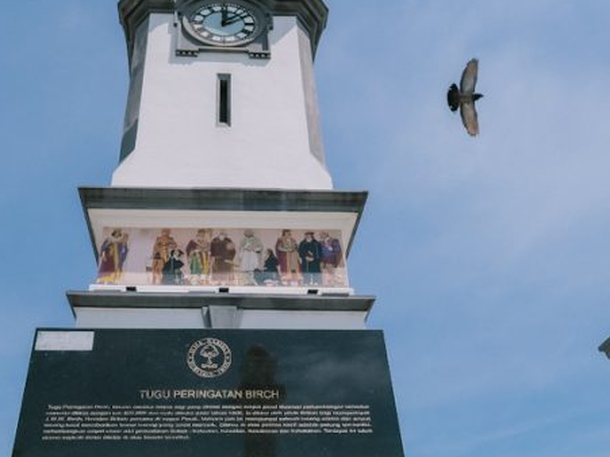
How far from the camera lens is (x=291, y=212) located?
9.50m

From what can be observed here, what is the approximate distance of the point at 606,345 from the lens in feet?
22.3

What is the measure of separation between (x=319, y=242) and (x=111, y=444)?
5053 mm

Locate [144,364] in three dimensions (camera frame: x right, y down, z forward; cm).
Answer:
(-152, 127, 563)

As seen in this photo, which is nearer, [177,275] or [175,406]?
[175,406]

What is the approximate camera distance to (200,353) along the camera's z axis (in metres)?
5.80

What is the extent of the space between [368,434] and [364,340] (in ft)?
3.23

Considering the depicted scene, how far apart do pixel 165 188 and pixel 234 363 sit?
4.11m

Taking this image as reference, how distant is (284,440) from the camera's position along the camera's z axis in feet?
17.4

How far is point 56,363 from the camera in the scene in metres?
5.52

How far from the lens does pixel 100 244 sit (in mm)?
9028

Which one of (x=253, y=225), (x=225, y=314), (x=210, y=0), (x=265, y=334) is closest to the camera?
(x=265, y=334)

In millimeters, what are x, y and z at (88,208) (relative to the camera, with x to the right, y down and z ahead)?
(-3229, -283, 9043)

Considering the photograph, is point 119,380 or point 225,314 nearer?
point 119,380

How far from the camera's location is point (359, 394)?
5724 mm

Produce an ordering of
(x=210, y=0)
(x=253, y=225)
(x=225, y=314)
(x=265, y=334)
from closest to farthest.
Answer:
(x=265, y=334), (x=225, y=314), (x=253, y=225), (x=210, y=0)

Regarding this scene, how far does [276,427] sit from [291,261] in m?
4.00

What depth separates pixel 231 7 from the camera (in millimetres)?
14653

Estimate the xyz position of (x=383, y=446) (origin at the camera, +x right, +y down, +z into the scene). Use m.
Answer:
(0.66, 1.90, 5.38)

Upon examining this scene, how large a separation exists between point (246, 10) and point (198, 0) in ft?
3.66

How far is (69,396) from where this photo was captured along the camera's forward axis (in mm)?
5303

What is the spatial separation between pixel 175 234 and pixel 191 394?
13.0 feet

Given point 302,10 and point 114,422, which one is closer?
point 114,422
